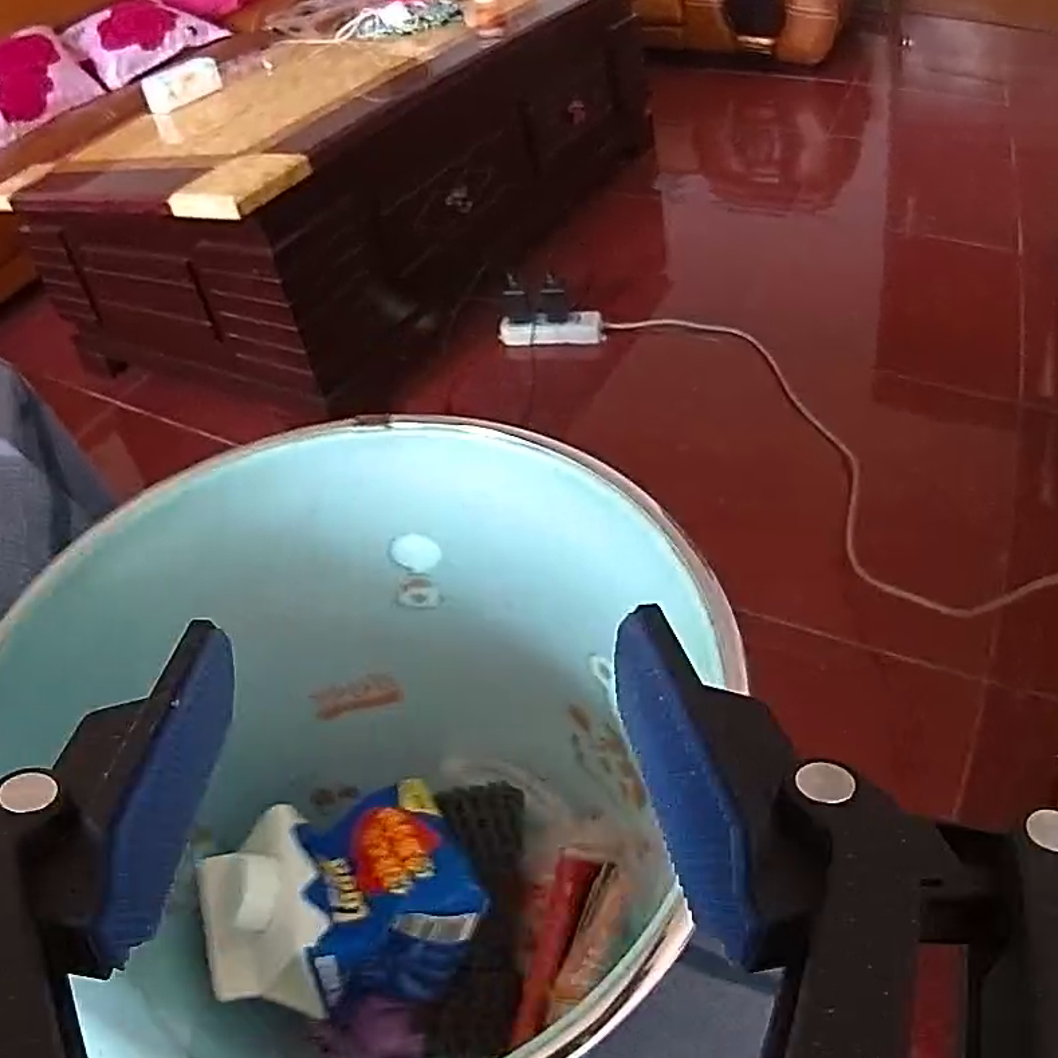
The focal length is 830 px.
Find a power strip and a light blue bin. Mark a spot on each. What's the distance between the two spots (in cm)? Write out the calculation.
Power strip: at (586, 331), depth ≈ 132.1 cm
Light blue bin: at (467, 567), depth ≈ 29.6 cm
Offset in the image plane ≈ 32.6 cm
Depth offset = 132.1 - 29.6 = 102.5 cm
Distance = sqrt(offset in the image plane^2 + depth offset^2) = sqrt(32.6^2 + 102.5^2) = 107.6 cm
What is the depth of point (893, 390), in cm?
108.1
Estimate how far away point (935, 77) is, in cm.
210.5
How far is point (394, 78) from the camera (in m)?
1.288
